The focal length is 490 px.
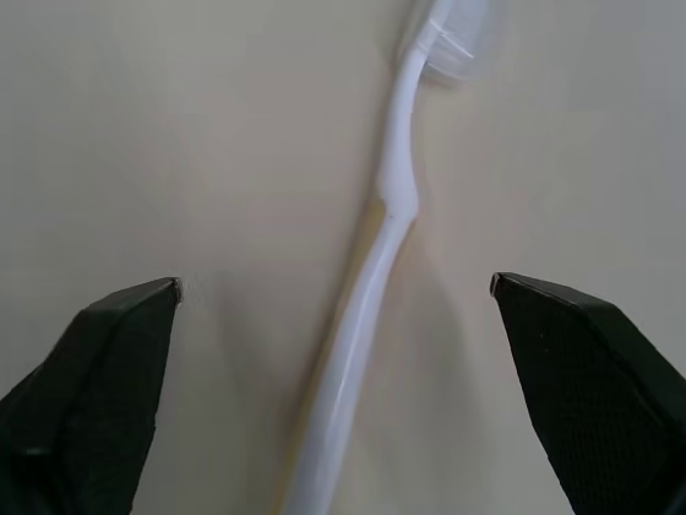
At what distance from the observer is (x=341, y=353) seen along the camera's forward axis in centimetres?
10.5

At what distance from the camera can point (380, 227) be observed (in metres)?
0.12

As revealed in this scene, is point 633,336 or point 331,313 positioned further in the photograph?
point 331,313

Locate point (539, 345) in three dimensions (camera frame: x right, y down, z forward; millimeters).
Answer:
(34, 15, 84)

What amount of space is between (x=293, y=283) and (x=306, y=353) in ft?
0.05

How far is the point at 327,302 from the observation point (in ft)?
0.37

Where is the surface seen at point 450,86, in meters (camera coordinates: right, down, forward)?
(0.030, -0.047, 0.134)

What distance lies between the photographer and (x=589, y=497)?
71 millimetres

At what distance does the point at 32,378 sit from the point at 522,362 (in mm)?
79

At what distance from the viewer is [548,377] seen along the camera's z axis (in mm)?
82

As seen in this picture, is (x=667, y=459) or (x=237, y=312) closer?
(x=667, y=459)

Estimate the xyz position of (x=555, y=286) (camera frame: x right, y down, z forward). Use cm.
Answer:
(3.8, 0.5, 8.9)

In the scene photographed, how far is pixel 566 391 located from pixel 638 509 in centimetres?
1.8

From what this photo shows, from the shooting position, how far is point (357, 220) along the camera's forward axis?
119mm

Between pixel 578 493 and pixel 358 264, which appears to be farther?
pixel 358 264

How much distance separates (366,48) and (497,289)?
76 mm

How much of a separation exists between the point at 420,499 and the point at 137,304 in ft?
0.22

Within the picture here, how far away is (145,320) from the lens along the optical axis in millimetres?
78

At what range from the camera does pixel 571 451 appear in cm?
7.6

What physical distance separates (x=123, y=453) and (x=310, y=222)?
6.5 centimetres

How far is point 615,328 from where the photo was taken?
0.232ft
